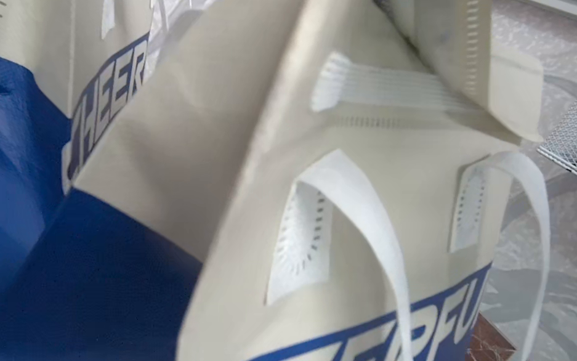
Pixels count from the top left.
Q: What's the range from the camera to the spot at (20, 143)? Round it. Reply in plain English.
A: Along the camera's viewing axis, the spot at (20, 143) is 0.15 m out.
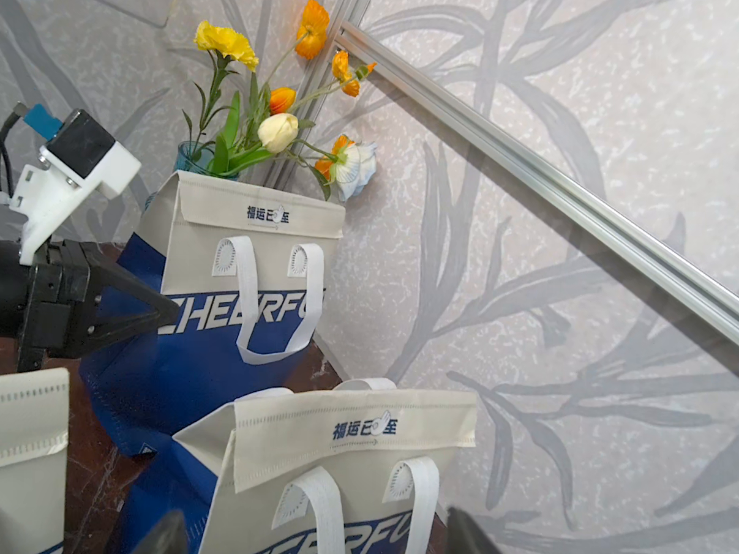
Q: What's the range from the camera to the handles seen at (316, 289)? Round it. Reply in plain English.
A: Along the camera's viewing axis, the handles seen at (316, 289) is 0.41 m out.
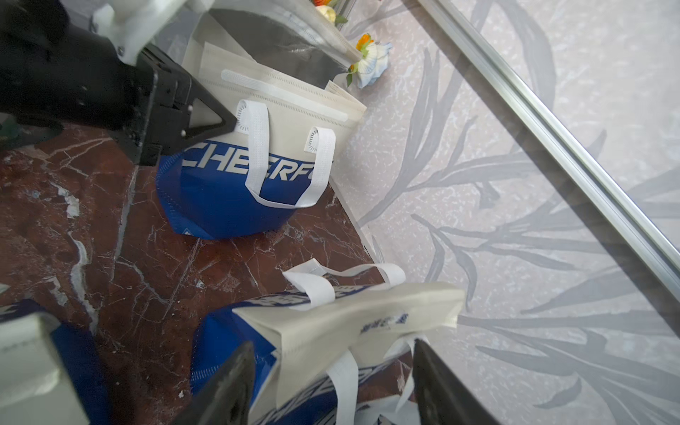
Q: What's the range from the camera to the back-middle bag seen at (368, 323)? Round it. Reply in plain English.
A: Along the camera's viewing axis, the back-middle bag seen at (368, 323) is 0.17 m out.
